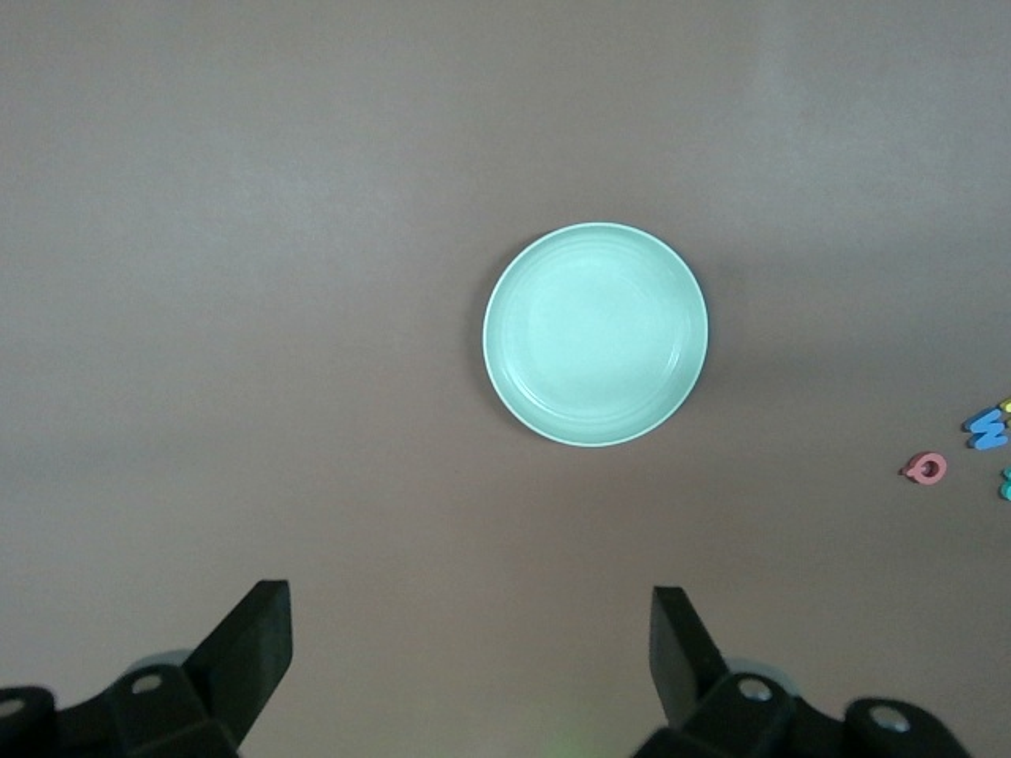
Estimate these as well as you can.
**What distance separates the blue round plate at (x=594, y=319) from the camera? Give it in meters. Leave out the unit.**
0.558

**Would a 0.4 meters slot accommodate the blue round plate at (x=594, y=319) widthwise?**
yes

